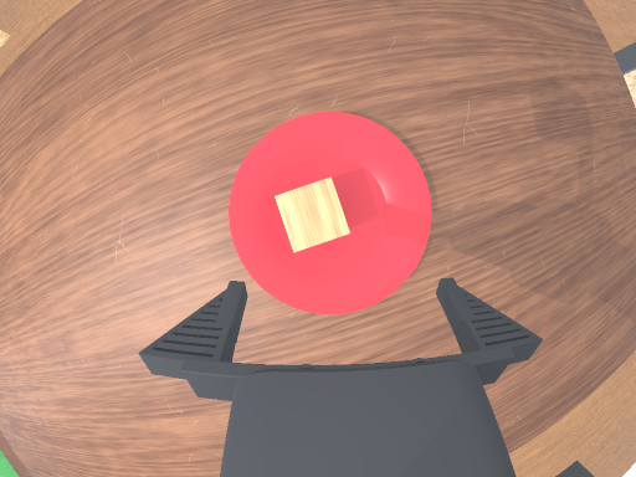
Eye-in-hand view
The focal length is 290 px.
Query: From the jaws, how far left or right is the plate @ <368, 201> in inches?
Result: Right 1.4 inches.
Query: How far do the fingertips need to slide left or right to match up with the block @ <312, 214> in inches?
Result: Left 0.6 inches.
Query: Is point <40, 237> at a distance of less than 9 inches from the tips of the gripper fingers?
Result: Nope.
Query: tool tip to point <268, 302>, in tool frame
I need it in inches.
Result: Left 2.3 inches, down 4.1 inches and forward 4.0 inches.
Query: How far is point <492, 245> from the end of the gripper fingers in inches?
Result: 8.9 inches.
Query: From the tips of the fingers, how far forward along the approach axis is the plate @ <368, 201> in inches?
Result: 5.6 inches.
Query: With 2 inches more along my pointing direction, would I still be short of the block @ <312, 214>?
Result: Yep.
